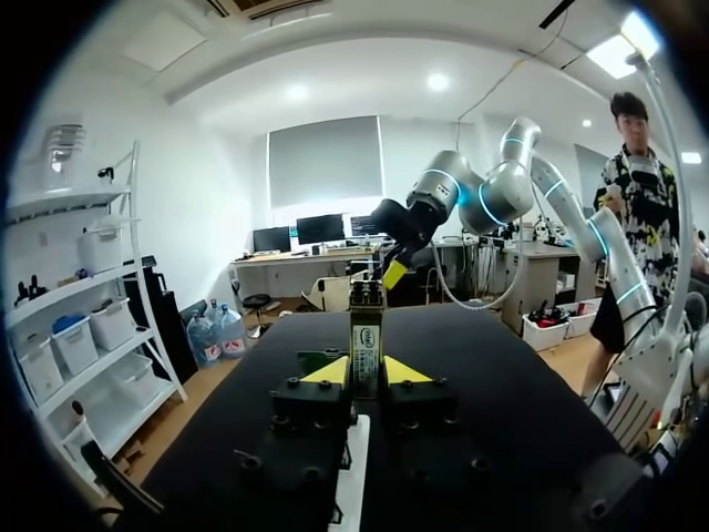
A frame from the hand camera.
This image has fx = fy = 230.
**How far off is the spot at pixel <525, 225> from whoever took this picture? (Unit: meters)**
2.328 meters

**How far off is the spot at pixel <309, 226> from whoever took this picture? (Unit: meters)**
2.925 meters

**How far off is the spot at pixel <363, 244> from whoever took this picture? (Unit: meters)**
2.884 meters

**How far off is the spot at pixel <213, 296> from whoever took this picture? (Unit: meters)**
2.228 meters

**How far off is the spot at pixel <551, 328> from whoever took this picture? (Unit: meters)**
1.344 meters

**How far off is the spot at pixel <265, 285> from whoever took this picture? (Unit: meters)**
3.278 meters

